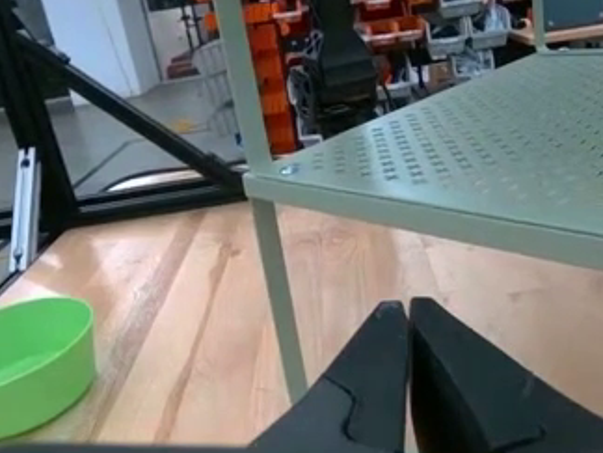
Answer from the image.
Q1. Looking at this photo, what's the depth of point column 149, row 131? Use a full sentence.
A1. The depth of point column 149, row 131 is 75.7 centimetres.

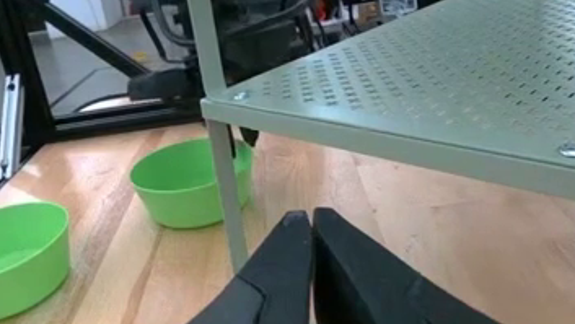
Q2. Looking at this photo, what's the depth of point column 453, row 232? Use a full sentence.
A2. The depth of point column 453, row 232 is 43.3 centimetres.

